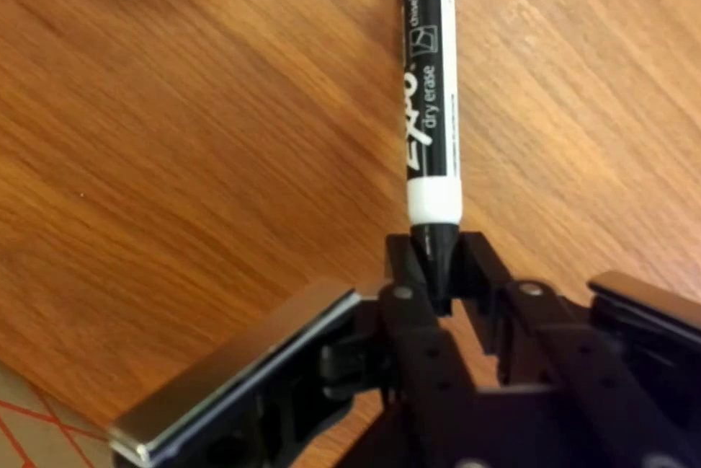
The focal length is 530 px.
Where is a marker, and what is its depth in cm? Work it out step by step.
Pixel: (426, 83)
Opposite edges: (405, 127), (457, 126)
Span in the image = √((457 − 405)² + (127 − 126)²) = 52 px
Physical span ≈ 1.7 cm
Distance = focal length × physical span ÷ span in the image = 530 × 1.7 ÷ 52 = 17.3 cm
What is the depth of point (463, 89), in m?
0.206
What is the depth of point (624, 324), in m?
0.123
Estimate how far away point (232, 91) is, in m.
0.199
